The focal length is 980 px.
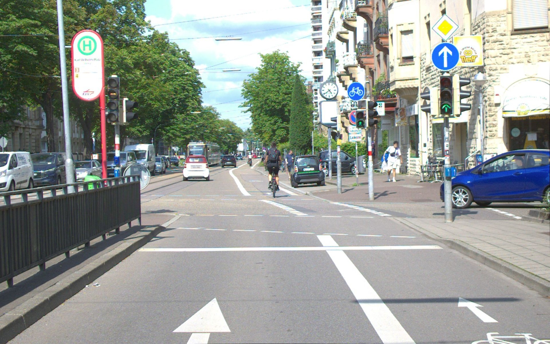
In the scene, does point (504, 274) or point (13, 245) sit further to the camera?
point (504, 274)

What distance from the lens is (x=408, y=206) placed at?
26360mm

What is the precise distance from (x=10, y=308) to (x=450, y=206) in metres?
18.9

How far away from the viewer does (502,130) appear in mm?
33049

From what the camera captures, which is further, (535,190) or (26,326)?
(535,190)

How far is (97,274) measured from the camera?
11.5 metres

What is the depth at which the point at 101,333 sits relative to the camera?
8255mm

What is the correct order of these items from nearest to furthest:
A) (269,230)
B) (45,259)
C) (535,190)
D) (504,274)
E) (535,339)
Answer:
(535,339), (45,259), (504,274), (269,230), (535,190)

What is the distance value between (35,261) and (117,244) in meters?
3.96

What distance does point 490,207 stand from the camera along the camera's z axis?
25.3m

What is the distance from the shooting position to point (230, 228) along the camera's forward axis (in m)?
19.6

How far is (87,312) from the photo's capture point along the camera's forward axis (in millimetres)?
9198

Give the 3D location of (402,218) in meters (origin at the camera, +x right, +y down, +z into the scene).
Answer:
(2.95, 1.13, 22.36)

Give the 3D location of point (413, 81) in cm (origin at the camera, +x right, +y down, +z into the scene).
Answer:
(679, -417, 4752)

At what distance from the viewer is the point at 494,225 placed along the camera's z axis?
1937 cm

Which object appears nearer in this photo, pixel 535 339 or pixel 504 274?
pixel 535 339

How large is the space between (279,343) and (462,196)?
17.8 metres

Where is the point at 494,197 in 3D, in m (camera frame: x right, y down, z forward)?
(5.53, 0.71, 24.47)

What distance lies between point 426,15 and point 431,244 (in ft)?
106

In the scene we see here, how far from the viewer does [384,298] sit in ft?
33.5

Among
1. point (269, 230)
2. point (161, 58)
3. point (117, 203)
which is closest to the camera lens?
point (117, 203)

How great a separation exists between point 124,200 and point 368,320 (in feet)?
28.1

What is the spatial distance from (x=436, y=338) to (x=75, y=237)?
240 inches
